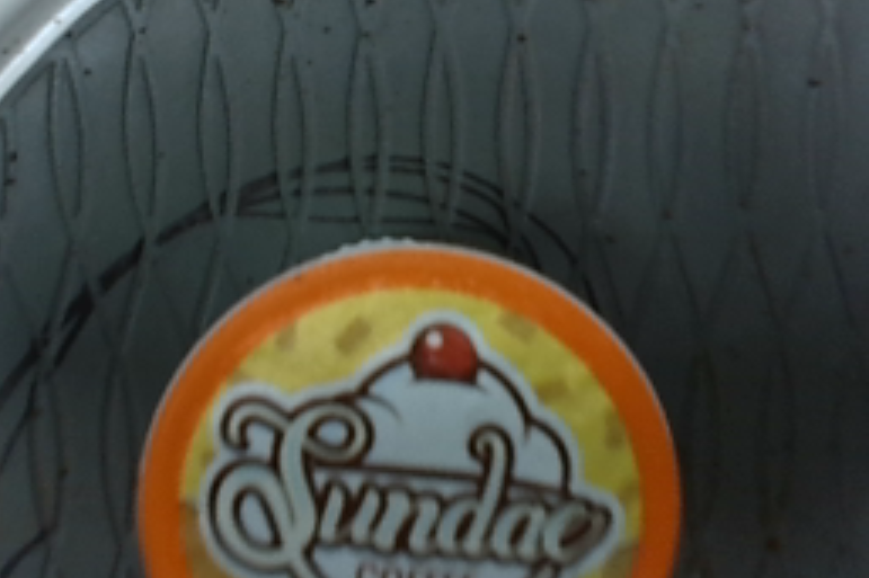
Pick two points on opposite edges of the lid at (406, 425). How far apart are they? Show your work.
Physical span ≈ 4.7 cm
Endpoints: (153, 425), (664, 425)
Apparent span = 664 − 153 = 511 px
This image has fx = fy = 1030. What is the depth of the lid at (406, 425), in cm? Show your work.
Distance = focal length × physical span / apparent span = 1030 × 4.7 / 511 = 9.5 cm
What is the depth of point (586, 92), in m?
0.136
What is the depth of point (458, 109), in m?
0.137
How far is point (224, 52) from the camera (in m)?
0.138
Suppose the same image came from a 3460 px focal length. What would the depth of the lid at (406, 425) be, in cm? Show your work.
Distance = focal length × physical span / apparent span = 3460 × 4.7 / 511 = 31.8 cm
